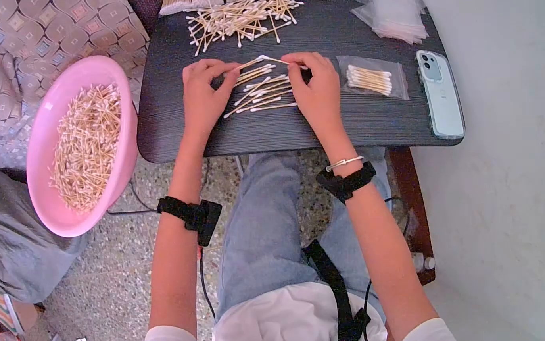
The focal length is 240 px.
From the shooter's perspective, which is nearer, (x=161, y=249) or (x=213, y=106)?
(x=161, y=249)

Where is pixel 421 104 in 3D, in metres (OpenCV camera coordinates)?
(0.248, -0.116, 0.343)

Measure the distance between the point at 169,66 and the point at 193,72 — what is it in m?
0.080

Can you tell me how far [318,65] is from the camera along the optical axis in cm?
30.2

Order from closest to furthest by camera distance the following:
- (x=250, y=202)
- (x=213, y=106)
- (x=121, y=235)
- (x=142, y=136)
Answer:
(x=213, y=106), (x=142, y=136), (x=250, y=202), (x=121, y=235)

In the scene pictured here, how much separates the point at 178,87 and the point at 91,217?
25.7cm

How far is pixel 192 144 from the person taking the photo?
31.5 centimetres

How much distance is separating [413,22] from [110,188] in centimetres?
60.4

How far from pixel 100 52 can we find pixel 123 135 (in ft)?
0.980

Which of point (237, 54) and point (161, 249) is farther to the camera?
point (237, 54)

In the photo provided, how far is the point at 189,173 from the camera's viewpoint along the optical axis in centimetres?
31.2

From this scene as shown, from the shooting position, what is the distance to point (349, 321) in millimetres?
333

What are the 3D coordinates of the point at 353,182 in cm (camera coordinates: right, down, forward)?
(10.7, 1.5, 30.9)

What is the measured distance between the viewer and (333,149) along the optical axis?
1.022 ft

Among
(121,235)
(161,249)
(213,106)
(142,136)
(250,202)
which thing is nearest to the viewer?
(161,249)

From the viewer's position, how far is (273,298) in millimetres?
376

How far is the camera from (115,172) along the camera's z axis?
0.314 m

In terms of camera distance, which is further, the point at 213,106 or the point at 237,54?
the point at 237,54

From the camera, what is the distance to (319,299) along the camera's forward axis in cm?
36.4

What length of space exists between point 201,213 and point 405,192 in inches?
28.25

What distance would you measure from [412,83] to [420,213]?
52.9 cm

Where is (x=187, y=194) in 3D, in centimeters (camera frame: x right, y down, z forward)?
(-11.3, 3.0, 30.8)

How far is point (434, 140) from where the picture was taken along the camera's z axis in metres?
0.341
